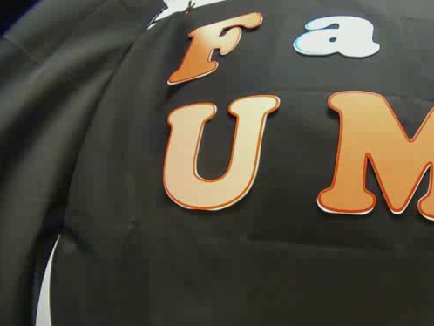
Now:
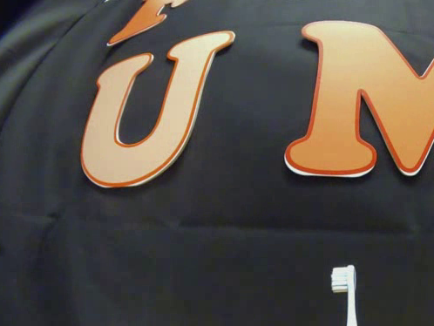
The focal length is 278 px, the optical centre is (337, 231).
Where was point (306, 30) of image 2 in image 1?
[330, 100]
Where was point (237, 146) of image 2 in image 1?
[287, 190]
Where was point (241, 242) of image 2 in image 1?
[287, 252]
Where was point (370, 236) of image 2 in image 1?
[373, 252]
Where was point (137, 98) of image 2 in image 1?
[207, 142]
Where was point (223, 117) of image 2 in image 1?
[277, 169]
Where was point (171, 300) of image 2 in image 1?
[234, 288]
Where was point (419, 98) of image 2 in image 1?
[408, 157]
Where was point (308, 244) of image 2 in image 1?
[332, 256]
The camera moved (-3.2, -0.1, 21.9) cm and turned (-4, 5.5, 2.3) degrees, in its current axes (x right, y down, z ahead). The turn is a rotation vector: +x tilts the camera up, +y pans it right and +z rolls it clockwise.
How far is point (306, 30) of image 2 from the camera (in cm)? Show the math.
Same point in image 1: (330, 100)
Lens distortion: too large to triangulate
Depth ≈ 34.4 cm
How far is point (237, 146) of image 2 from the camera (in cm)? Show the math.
Same point in image 1: (287, 190)
Lens distortion: too large to triangulate
Depth ≈ 35.2 cm
